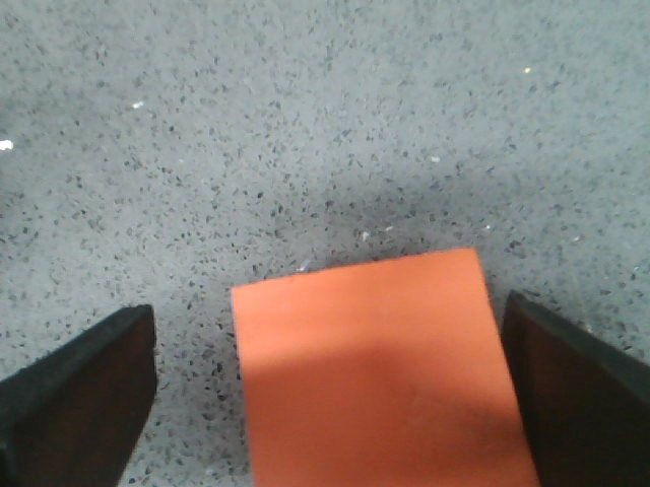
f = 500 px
Where along the depth axis is the orange cube at (x=376, y=370), counting from the camera? In m, please. -> 0.110 meters
Please give distance of the spot at pixel (x=89, y=287) from the orange cube at (x=376, y=370). In m, please. -> 0.117 meters
How far is the spot at pixel (x=252, y=400) to the spot at pixel (x=330, y=213)? In m, please. -> 0.091 meters
Please tell me the depth of the spot at pixel (x=89, y=287) as seen from the camera. In m, please. -> 0.178 meters
How far does the camera sit from the spot at pixel (x=252, y=400)? In m, please. -> 0.107 meters
State how much farther from the camera the spot at pixel (x=244, y=269) is than the spot at pixel (x=423, y=376). In m, please. -> 0.070 meters
Camera distance of the spot at pixel (x=330, y=213)? In m, please. -> 0.187 meters
How far is the spot at pixel (x=225, y=40) from me, looking through this camera? In m, please. -> 0.214 meters
